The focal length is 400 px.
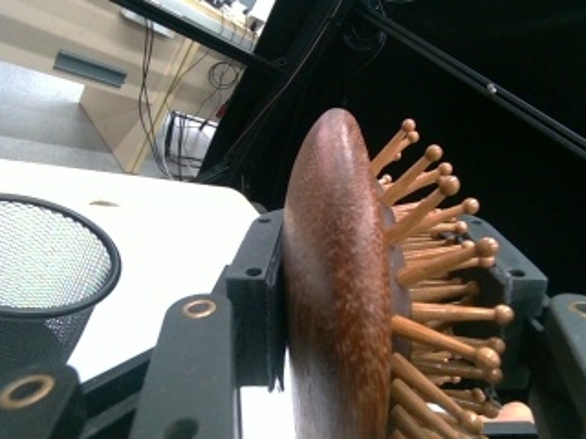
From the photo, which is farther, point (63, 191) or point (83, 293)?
point (63, 191)

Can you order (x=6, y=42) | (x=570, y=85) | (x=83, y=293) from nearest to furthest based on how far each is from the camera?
1. (x=83, y=293)
2. (x=570, y=85)
3. (x=6, y=42)

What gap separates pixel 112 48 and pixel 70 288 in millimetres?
1345

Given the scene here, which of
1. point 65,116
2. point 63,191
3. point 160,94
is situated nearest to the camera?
point 63,191

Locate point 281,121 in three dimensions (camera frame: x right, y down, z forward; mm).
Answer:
(-41, -362, 1480)

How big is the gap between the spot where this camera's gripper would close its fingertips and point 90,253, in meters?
0.191

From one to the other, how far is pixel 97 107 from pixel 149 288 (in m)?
1.733

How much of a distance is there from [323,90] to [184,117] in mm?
644

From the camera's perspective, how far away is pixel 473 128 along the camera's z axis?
1.131m

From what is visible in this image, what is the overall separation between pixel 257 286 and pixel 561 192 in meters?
1.147

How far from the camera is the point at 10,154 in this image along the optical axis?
139.7 centimetres

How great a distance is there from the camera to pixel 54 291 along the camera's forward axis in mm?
241

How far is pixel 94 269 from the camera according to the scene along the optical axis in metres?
0.238

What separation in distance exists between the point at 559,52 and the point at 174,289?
1.123 metres

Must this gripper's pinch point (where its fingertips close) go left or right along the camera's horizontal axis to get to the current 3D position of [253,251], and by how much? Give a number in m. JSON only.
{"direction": "left", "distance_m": 0.027}

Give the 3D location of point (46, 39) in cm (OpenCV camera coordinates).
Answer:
(-73.0, -53.8, 123.9)

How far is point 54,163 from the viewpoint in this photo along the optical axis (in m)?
1.484

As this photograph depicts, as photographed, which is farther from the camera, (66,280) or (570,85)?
(570,85)

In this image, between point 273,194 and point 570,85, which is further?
point 273,194

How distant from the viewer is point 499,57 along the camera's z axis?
42.28 inches

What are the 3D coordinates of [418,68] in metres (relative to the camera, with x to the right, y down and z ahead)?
(0.407, -0.489, 1.255)

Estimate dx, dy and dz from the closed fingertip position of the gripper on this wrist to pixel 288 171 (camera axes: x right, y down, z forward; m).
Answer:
(-0.033, -0.200, 1.475)

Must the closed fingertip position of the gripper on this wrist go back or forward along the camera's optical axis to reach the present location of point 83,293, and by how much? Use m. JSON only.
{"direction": "forward", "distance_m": 0.120}

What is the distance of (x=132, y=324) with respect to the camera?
33.1 centimetres

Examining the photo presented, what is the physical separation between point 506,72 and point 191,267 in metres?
1.052

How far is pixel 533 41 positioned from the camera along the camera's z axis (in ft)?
3.342

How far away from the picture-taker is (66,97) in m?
1.914
